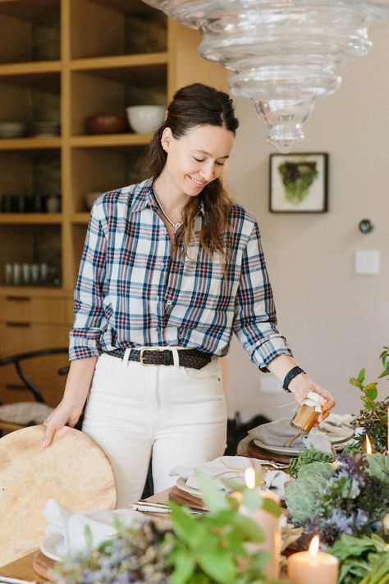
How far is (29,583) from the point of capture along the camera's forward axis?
124 cm

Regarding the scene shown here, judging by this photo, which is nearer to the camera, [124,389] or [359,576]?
[359,576]

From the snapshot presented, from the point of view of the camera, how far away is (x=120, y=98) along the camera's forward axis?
459 cm

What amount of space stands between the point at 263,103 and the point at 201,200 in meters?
0.51

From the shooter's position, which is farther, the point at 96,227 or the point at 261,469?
the point at 96,227

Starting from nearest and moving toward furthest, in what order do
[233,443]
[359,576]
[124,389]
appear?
[359,576], [124,389], [233,443]

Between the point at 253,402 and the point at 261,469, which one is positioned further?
the point at 253,402

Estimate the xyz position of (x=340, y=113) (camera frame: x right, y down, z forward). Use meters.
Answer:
(0.70, -0.86, 4.10)

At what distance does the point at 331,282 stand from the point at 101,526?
3044 mm

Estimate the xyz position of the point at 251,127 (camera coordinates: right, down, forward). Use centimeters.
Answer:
(29, -83, 432)

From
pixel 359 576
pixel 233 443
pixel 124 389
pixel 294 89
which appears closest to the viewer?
pixel 359 576

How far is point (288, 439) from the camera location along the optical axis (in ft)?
6.67

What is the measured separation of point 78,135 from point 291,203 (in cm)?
112

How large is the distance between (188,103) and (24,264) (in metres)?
2.81

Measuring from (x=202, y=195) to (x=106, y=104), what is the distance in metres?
2.52

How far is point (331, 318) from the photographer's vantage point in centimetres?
421

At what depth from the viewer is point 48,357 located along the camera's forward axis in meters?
4.32

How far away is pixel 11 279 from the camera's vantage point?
14.8ft

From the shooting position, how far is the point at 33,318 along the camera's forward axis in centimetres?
434

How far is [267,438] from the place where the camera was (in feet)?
6.72

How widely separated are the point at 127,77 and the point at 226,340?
2685mm

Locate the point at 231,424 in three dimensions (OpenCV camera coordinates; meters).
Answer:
(0.17, 0.60, 3.88)

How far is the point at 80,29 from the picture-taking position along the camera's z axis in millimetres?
4242
